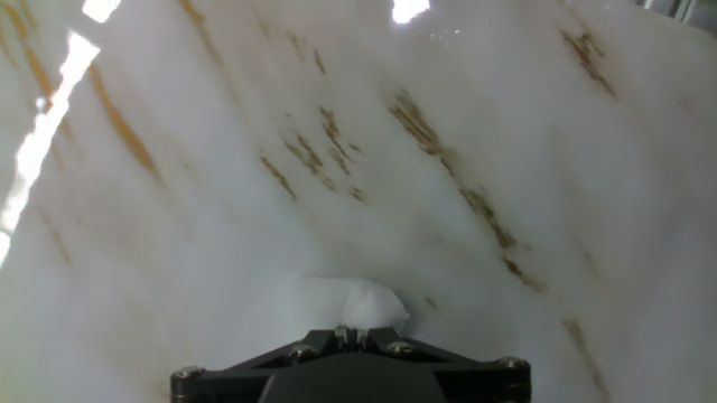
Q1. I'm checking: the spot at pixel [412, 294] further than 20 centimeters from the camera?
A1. Yes.

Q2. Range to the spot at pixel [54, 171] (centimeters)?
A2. Roughly 25.8 centimeters.

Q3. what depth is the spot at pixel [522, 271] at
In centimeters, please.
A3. Its depth is about 26.9 centimeters.

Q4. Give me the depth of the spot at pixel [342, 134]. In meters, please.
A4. It's 0.263 meters away.

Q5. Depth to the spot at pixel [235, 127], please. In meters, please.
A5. 0.261 meters, roughly.

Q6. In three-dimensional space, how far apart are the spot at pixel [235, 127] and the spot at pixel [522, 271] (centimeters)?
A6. Around 16.8 centimeters, point to point.

